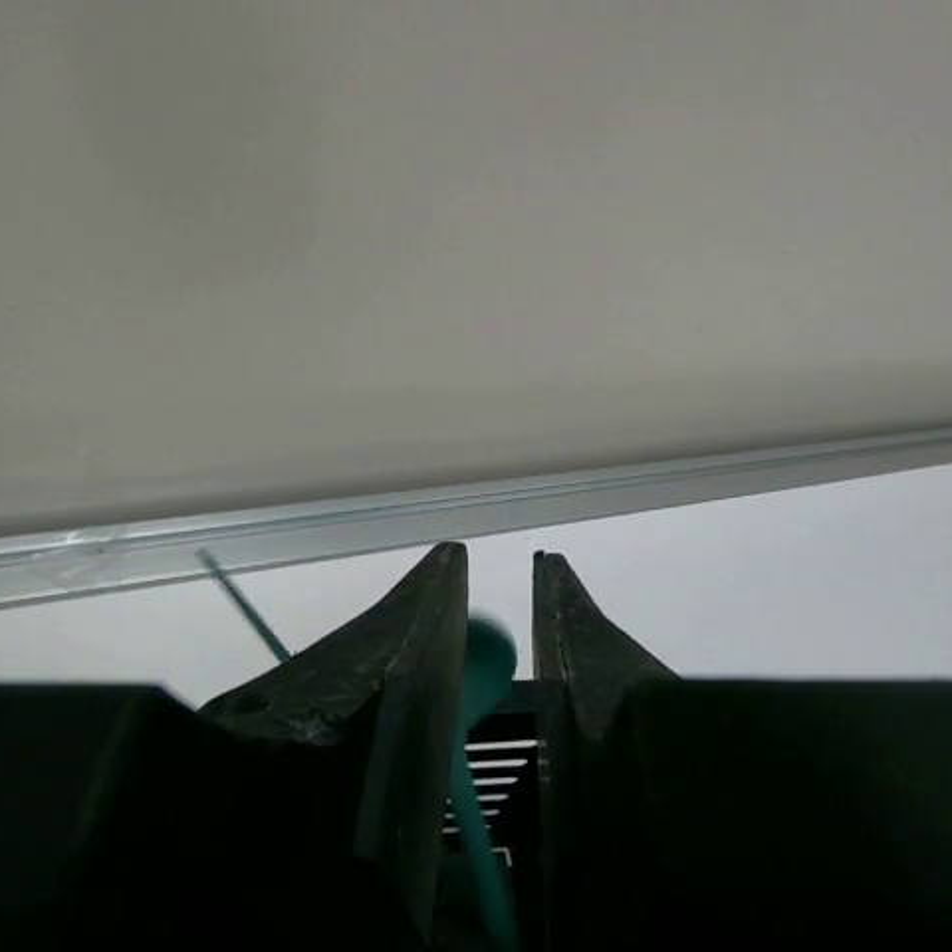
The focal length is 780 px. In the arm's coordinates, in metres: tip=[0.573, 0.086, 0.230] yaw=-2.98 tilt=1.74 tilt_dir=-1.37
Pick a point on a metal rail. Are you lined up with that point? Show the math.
Metal rail: pixel (490, 520)
Where the gripper would land if lowered straight down: (382, 949)
Error right in the picture ≈ 0.029 m
Error up in the picture ≈ 0.235 m
Picture right, in the arm's axes = (cos(yaw), sin(yaw)) = (cos(-2.98), sin(-2.98)) = (-0.987, -0.161)
Picture up, in the arm's axes = (-sin(yaw), cos(yaw)) = (0.161, -0.987)
Move = error right × picture right + error up × picture up = 0.029 × (-0.987, -0.161) + 0.235 × (0.161, -0.987) = (0.009, -0.237) m
New position = tip + move = (0.573, 0.086) + (0.009, -0.237) = (0.582, -0.151) m
Length of the move = √(0.009² + (-0.237)²) = 0.237 m
Lined up (within 0.02 m)? 0.237 ≥ 0.02, so no
